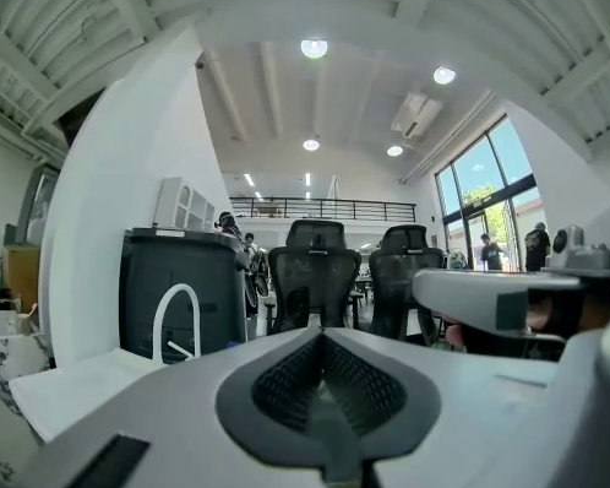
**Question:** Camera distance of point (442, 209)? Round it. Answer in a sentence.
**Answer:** The depth is 4.9 metres.

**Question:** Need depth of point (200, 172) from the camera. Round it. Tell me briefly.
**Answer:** Close to 2.5 metres.

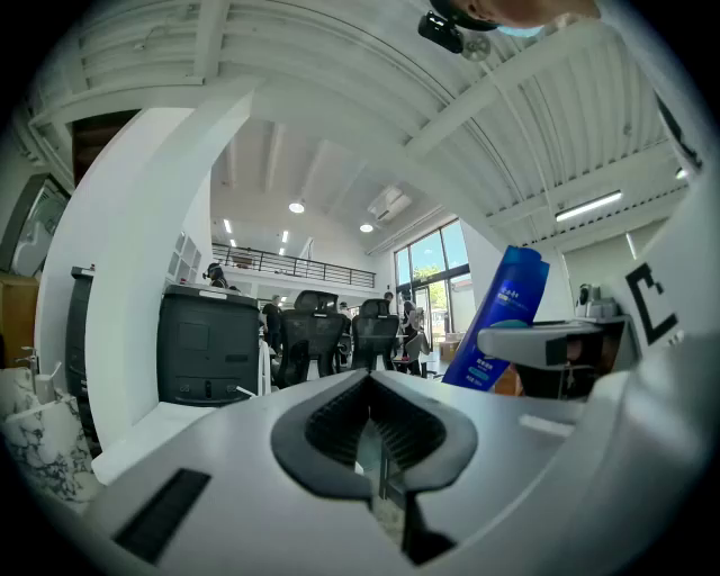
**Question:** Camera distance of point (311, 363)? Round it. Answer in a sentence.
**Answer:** The depth is 1.2 metres.

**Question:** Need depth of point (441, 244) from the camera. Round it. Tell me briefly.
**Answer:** Close to 5.4 metres.

